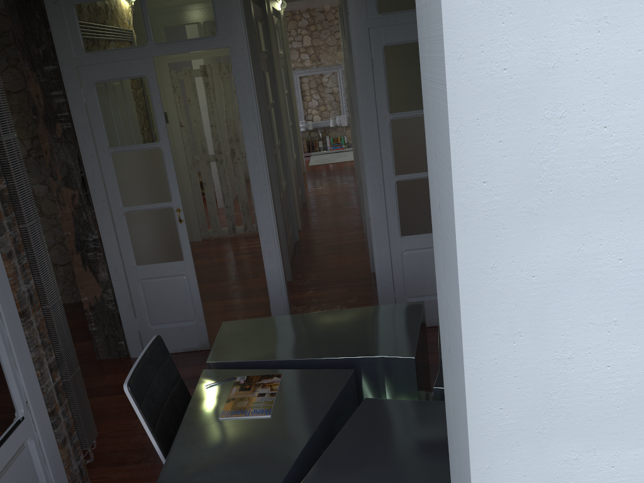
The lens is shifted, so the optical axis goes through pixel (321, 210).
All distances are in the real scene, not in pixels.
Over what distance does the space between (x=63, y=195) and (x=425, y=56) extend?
372cm

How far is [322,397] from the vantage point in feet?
7.79

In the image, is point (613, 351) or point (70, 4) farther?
point (70, 4)

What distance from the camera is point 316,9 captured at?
37.8 feet

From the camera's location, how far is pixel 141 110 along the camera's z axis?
3795 millimetres

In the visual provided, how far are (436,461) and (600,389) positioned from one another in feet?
3.42

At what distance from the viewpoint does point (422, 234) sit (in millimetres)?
3997

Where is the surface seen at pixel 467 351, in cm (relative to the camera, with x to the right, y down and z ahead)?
(27, 26, 103)

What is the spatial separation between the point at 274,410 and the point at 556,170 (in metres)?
1.76

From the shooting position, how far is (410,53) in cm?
366

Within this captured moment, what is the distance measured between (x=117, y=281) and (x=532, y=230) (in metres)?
3.70

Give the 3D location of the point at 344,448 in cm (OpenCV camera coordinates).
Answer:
(8, 88, 205)

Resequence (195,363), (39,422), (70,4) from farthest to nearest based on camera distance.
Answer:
(195,363)
(70,4)
(39,422)

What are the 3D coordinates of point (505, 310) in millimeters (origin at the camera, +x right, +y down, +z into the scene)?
(330, 181, 1002)

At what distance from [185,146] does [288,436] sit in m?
5.10

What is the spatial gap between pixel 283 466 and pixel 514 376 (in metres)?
1.24

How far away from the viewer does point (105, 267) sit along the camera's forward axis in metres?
4.12

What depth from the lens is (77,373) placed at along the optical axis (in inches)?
110

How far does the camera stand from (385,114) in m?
3.76

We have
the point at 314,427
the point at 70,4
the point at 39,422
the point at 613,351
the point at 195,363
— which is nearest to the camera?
the point at 613,351

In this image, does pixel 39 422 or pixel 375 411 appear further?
pixel 39 422

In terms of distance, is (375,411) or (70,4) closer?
(375,411)

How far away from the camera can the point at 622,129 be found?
91cm
